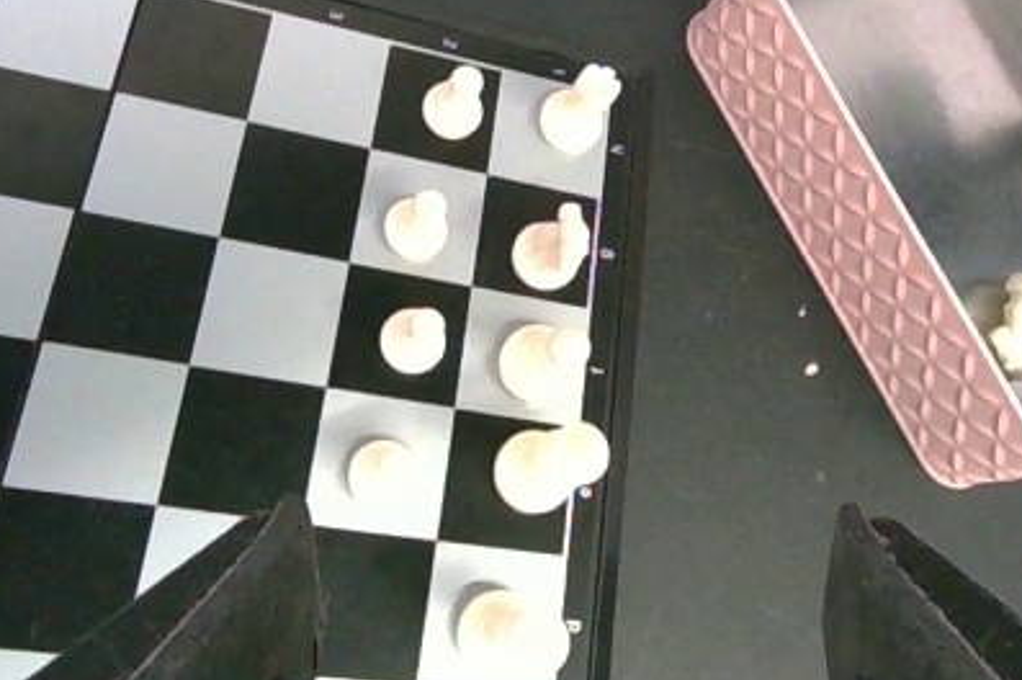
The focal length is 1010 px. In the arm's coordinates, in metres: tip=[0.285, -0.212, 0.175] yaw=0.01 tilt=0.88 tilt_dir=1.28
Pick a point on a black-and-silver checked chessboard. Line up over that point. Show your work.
Black-and-silver checked chessboard: at (70, 181)
Where the gripper would land: (354, 594)
Gap right in the picture ≈ -0.074 m
Gap up in the picture ≈ 0.090 m
Picture right, in the arm's axes = (cos(yaw), sin(yaw)) = (cos(0.01), sin(0.01)) = (1.000, 0.010)
Picture up, in the arm's axes = (-sin(yaw), cos(yaw)) = (-0.010, 1.000)
Move = gap right × picture right + gap up × picture up = -0.074 × (1.000, 0.010) + 0.090 × (-0.010, 1.000) = (-0.075, 0.089) m
Target = tip + move = (0.285, -0.212) + (-0.075, 0.089) = (0.210, -0.123) m
Distance to move = √((-0.075)² + 0.089²) = 0.116 m
Already lined up (within 0.02 m)? 0.116 ≥ 0.02, so no
